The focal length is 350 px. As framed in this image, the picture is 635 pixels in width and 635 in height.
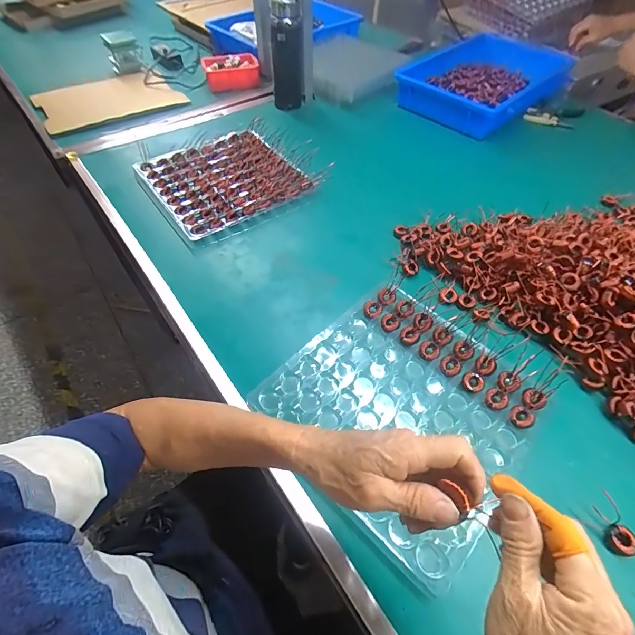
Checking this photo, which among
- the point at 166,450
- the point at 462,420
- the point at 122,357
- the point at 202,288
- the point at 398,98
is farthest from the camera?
the point at 122,357

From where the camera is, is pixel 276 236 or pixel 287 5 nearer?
pixel 276 236

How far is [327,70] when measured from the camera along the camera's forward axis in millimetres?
1058

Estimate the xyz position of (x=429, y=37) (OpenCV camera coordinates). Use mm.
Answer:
(442, -1104, 1399)

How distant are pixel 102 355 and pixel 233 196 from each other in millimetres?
913

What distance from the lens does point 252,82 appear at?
981 mm

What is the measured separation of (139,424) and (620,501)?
526mm

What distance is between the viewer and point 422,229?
0.65m

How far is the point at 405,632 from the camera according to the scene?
350 millimetres

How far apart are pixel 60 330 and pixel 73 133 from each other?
860 mm

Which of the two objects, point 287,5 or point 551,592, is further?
point 287,5

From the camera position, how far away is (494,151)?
37.42 inches

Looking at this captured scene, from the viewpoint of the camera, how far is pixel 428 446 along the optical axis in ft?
0.80

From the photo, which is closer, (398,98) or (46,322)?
(398,98)

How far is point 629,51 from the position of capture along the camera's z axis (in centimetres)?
93.0

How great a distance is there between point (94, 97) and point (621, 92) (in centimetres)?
161.3

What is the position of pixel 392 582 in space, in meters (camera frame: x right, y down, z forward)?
(0.077, 0.271, 0.363)

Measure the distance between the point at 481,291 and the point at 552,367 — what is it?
0.16 metres

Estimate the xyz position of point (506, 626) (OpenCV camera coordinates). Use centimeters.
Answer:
(11.0, 17.9, 20.6)

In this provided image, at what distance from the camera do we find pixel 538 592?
0.21 meters

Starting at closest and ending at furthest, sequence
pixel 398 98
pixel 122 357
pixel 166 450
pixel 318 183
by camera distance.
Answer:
pixel 166 450 < pixel 318 183 < pixel 398 98 < pixel 122 357

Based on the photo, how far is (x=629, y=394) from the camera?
449 millimetres

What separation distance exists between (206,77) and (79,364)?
1007 mm
